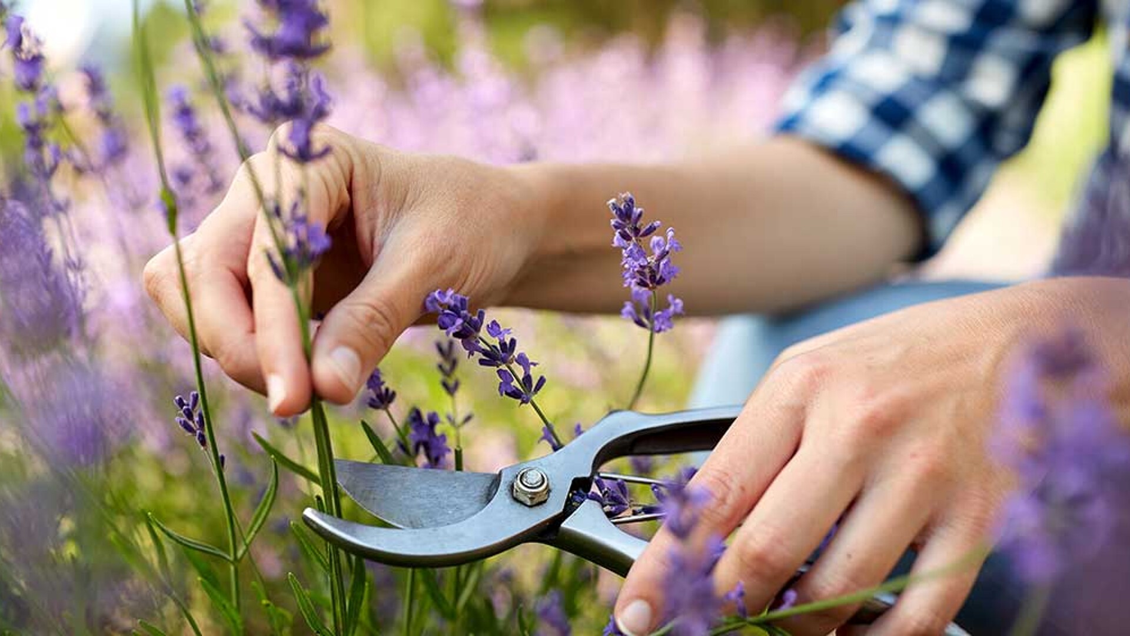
the shear handle at [628, 547]/the spot at pixel [23, 249] closer to camera	the shear handle at [628, 547]
the pruning shears at [524, 502] distance to camera	19.2 inches
the spot at pixel [376, 483] depth estimate	19.0 inches
range to the spot at pixel [878, 435]	17.9 inches
range to the spot at pixel [961, 512]	17.8 inches
